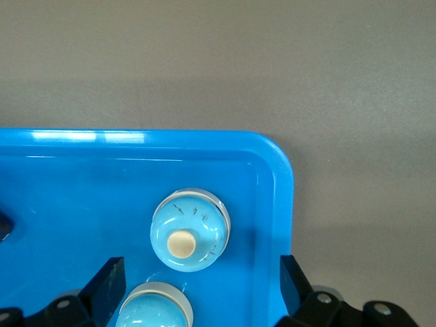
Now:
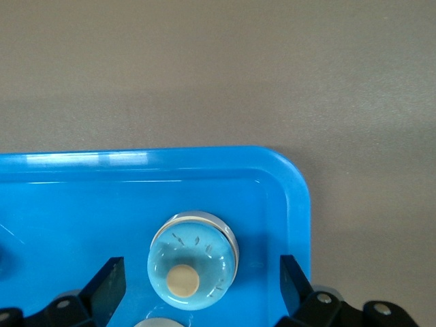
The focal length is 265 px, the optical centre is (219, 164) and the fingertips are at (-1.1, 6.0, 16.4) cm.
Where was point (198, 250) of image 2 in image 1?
[196, 219]
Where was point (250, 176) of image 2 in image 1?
[243, 159]
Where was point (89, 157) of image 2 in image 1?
[101, 134]
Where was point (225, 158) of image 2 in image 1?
[222, 140]
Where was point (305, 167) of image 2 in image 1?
[292, 153]
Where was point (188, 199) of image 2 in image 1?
[188, 178]
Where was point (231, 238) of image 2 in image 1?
[224, 212]
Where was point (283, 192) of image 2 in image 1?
[271, 173]
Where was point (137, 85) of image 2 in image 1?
[147, 73]
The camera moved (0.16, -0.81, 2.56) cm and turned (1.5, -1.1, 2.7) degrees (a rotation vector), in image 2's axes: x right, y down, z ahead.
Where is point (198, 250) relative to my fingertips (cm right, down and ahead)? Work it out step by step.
Same point in image 1: (196, 219)
Lens distortion: small
Without the rotation = (196, 219) rotated by (-1.5, 1.1, -2.7) degrees = (204, 227)
Disparity in y = 227 - 250 = -23 px
Pixels from centre = 227 - 164 = 63 px
Depth = (focal length * move down - pixels from centre * move ahead) / disparity = (265 * (-0.81) - 63 * 2.56) / (-23) = (-214.65 - 161.28) / (-23) = -375.93 / (-23) = 16.3 cm
Right of the camera = (x - centre x) * depth / focal length = (198 - 219) * 16.3 / 265 = -1.3 cm
Down from the camera = (y - centre y) * depth / focal length = (250 - 164) * 16.3 / 265 = 5.3 cm
Offset = (right, down, depth) - fingertips = (-1.3, 5.3, 16.3) - (-1.1, 6.0, 16.4) = (-0.2, -0.7, -0.1) cm
Between the fingers? yes
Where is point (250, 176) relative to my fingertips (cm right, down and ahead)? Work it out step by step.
Same point in image 1: (243, 159)
Lens distortion: small, but the parallax is too slight for a reliable depth
Depth by eye: about 18.2 cm
Right of the camera = (x - centre x) * depth / focal length = (250 - 219) * 18.2 / 265 = 2.1 cm
Down from the camera = (y - centre y) * depth / focal length = (176 - 164) * 18.2 / 265 = 0.8 cm
Offset = (right, down, depth) - fingertips = (2.1, 0.8, 18.2) - (-1.1, 6.0, 16.4) = (3.2, -5.2, 1.8) cm
Between the fingers? no
